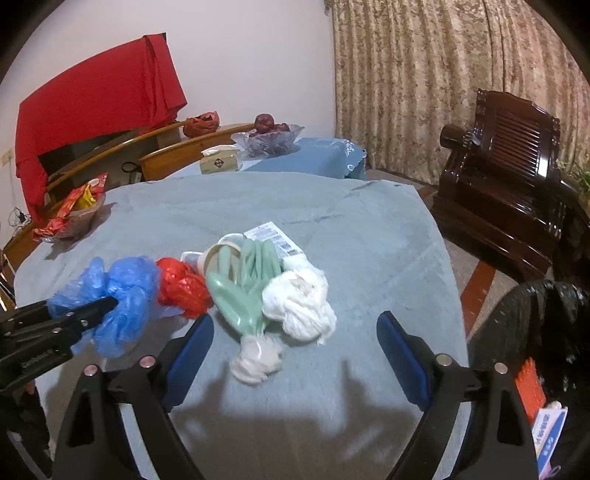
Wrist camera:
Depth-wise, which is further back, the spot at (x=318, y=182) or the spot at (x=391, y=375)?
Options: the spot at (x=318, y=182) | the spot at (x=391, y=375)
the spot at (x=318, y=182)
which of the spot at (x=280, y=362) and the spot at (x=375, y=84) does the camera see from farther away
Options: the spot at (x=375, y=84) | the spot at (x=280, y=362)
the spot at (x=375, y=84)
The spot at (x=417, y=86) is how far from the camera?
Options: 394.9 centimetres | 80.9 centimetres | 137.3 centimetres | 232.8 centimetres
137.3 centimetres
